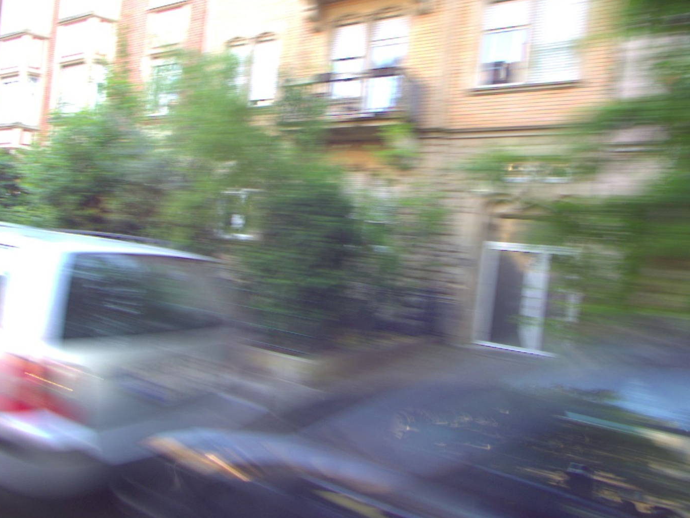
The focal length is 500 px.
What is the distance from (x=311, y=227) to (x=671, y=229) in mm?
3538

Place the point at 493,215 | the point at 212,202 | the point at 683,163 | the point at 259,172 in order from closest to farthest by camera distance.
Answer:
the point at 683,163
the point at 259,172
the point at 212,202
the point at 493,215

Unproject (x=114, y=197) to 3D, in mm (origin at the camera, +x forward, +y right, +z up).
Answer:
(7938, -3744, 959)

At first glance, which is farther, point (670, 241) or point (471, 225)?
point (471, 225)

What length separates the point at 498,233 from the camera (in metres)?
11.3

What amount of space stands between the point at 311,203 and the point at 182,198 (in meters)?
2.22

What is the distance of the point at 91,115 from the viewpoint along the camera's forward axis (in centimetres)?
826

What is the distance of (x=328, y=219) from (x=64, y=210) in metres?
5.50

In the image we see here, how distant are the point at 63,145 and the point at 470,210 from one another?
8.01 m

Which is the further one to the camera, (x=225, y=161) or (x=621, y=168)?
(x=225, y=161)

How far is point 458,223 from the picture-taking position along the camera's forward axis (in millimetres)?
11235

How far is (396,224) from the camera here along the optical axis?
995cm

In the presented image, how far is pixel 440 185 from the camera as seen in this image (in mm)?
11462

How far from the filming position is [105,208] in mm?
7772

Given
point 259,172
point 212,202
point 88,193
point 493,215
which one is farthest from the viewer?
point 493,215

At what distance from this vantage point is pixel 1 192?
10414 mm

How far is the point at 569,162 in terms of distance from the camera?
4.00 metres

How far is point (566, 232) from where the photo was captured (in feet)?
13.9

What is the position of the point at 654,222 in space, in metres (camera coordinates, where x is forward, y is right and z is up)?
(4.40, 2.63, 0.29)

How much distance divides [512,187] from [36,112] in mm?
21250

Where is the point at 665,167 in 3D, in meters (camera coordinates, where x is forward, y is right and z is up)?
(4.24, 2.61, 0.72)

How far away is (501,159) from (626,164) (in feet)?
3.53

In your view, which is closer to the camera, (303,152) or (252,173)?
(252,173)
